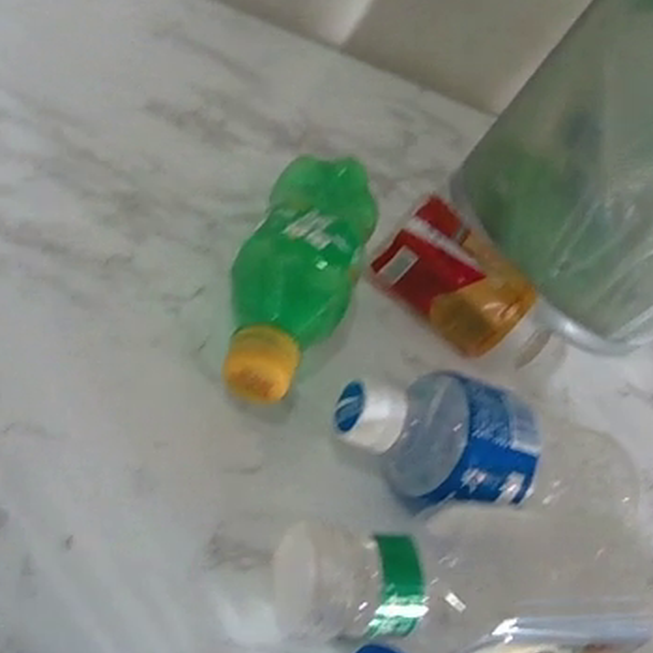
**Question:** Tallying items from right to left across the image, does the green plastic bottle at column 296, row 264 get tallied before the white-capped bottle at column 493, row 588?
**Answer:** no

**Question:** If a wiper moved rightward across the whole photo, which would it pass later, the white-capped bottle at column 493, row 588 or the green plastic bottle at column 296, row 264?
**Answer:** the white-capped bottle

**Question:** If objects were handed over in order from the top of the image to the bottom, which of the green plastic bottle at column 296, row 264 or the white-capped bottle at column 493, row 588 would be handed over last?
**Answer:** the white-capped bottle

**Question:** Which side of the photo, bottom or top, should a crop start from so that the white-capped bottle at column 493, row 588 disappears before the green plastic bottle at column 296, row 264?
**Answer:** bottom

